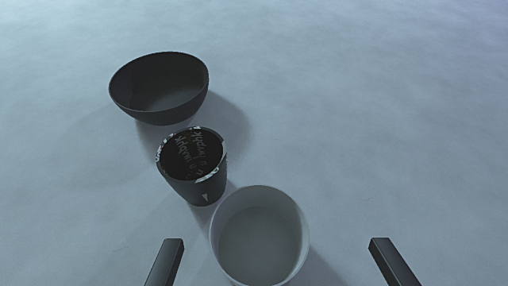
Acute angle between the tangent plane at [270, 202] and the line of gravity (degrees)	1
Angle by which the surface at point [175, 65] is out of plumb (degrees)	20
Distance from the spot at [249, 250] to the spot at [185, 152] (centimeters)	8.9
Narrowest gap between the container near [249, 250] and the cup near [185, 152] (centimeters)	1.4
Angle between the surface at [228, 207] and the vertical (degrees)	0
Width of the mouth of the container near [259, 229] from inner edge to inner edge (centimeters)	5.7
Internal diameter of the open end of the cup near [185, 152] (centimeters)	4.3
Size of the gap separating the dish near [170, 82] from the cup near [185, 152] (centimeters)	4.7
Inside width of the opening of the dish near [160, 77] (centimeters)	9.8
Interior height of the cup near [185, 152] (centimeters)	4.7
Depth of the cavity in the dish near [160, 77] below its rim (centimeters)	2.6
